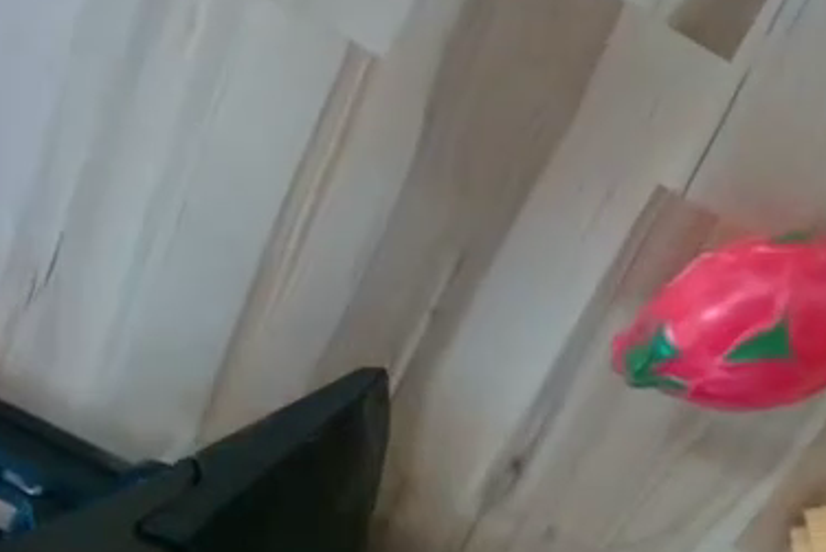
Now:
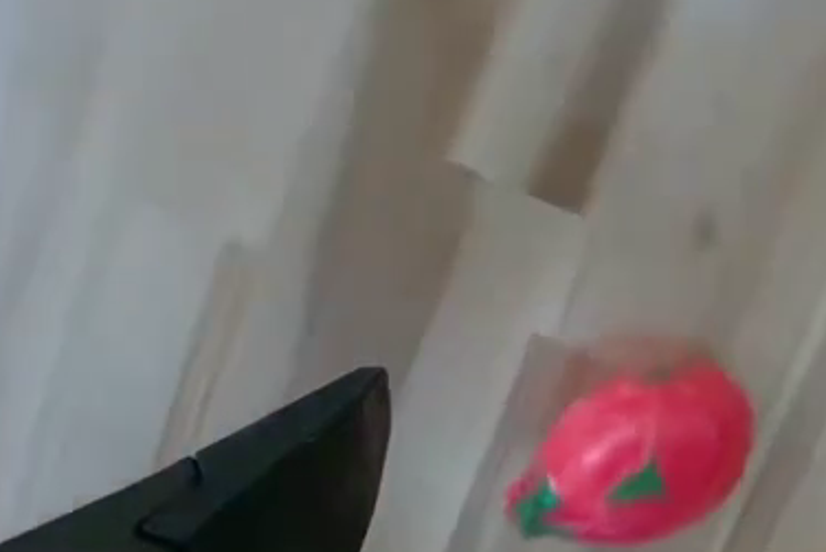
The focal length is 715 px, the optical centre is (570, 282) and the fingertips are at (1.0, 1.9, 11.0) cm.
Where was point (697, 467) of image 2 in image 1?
[823, 336]
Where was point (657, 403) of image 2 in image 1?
[792, 264]
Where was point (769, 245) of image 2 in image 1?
out of view
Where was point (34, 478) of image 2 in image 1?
[139, 274]
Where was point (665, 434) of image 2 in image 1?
[798, 295]
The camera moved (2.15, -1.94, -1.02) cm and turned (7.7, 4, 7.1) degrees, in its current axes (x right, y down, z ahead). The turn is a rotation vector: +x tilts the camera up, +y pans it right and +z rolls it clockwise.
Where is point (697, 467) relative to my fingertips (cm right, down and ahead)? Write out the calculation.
Same point in image 1: (823, 336)
Lens distortion: small
Corrected for the turn = (823, 336) rotated by (-7.7, -4, -7.1) degrees = (782, 403)
Parallax in x = 782 - 697 = 85 px
Pixels from centre = 782 - 570 = 212 px
Depth = (focal length * move right - pixels from centre * move ahead) / parallax = (715 * 2.15 - 212 * (-1.02)) / 85 = (1537.25 - (-216.24)) / 85 = 1753.49 / 85 = 20.6 cm
Right of the camera = (x - centre x) * depth / focal length = (697 - 570) * 20.6 / 715 = 3.7 cm
Down from the camera = (y - centre y) * depth / focal length = (467 - 282) * 20.6 / 715 = 5.3 cm
From the fingertips = (right, down, depth) - fingertips = (3.7, 5.3, 20.6) - (1.0, 1.9, 11.0) = (2.7, 3.4, 9.6) cm
Between the fingers? no
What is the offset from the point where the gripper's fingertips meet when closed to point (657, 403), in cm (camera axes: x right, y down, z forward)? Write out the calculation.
Same point in image 1: (792, 264)
Lens distortion: small
Corrected for the turn = (792, 264) rotated by (-7.7, -4, -7.1) degrees = (741, 336)
Parallax in x = 741 - 657 = 84 px
Pixels from centre = 741 - 570 = 171 px
Depth = (focal length * move right - pixels from centre * move ahead) / parallax = (715 * 2.15 - 171 * (-1.02)) / 84 = (1537.25 - (-174.42)) / 84 = 1711.67 / 84 = 20.4 cm
Right of the camera = (x - centre x) * depth / focal length = (657 - 570) * 20.4 / 715 = 2.5 cm
Down from the camera = (y - centre y) * depth / focal length = (403 - 282) * 20.4 / 715 = 3.5 cm
From the fingertips = (right, down, depth) - fingertips = (2.5, 3.5, 20.4) - (1.0, 1.9, 11.0) = (1.5, 1.6, 9.4) cm
Between the fingers? no
